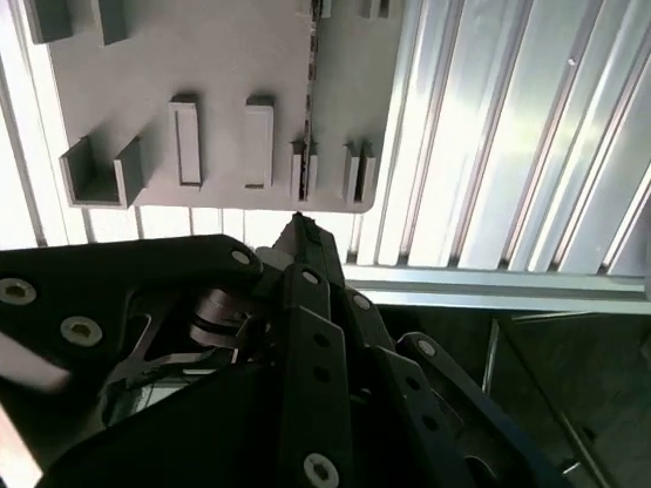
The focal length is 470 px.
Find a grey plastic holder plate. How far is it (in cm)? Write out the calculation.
Pixel: (183, 112)
Endpoints: (61, 106), (387, 106)
Apparent span = 387 − 61 = 326 px
Actual span ≈ 20.7 cm
Distance = focal length × actual span ÷ apparent span = 470 × 20.7 ÷ 326 = 29.8 cm
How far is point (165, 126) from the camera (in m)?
0.300
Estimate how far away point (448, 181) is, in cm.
32.4
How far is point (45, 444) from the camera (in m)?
0.067
